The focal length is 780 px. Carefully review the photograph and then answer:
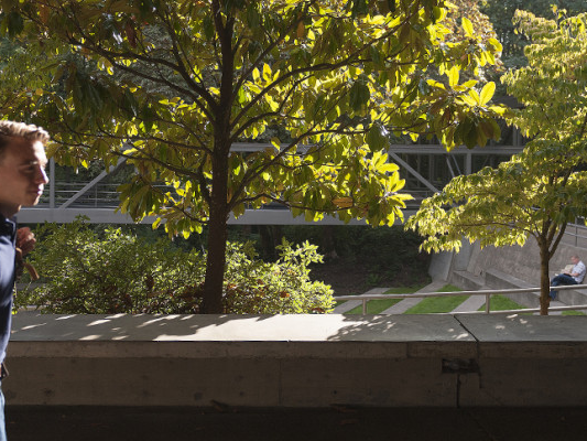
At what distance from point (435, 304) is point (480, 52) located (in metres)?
17.5

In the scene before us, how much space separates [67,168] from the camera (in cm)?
3600

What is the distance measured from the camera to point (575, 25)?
9953 millimetres

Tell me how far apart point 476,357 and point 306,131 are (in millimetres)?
2867

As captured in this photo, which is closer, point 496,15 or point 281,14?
point 281,14

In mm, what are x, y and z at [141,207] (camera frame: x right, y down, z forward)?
(-1234, -103, 6318)

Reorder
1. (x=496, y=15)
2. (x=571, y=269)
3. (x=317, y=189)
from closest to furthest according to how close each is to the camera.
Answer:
(x=317, y=189) < (x=571, y=269) < (x=496, y=15)

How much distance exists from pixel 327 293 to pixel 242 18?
3.70 m

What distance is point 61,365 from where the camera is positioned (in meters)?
4.75

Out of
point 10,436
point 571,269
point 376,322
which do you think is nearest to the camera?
point 10,436

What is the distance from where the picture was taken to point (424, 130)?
5.92 metres

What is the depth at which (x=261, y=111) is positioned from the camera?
7.21m

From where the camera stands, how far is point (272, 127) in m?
31.9

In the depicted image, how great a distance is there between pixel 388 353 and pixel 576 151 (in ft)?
18.0

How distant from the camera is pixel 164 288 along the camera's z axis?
289 inches

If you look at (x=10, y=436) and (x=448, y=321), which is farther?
(x=448, y=321)

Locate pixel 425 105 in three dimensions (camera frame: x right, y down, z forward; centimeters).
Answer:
(99, -86, 584)

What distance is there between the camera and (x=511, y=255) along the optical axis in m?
25.9

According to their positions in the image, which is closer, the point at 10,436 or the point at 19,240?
the point at 19,240

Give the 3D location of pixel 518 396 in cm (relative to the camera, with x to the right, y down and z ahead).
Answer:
(137, 107, 477)

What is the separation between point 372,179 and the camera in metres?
6.54

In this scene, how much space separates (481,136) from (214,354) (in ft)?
7.47

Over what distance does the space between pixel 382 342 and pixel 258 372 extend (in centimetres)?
78
